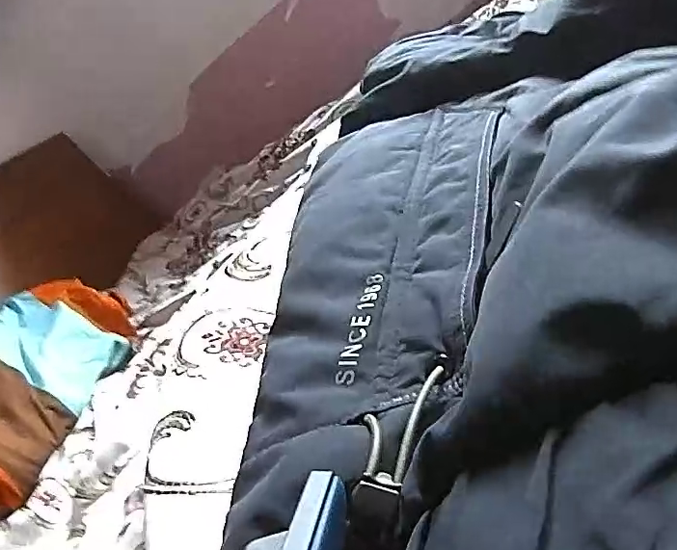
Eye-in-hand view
Range to point (667, 111)? No need to be exact. Spell it out.
Answer:
fourteen centimetres
Range to point (50, 166)? No need to be exact. Spell it out.
Answer:
one hundred forty-five centimetres
Range to point (16, 428)? No need to be exact. Spell it out.
Answer:
seventy-four centimetres
Range to point (620, 39)? No need to be exact. Spell it out.
Answer:
thirty centimetres
Range to point (246, 527)? No need to be exact. Spell it out.
Answer:
fourteen centimetres
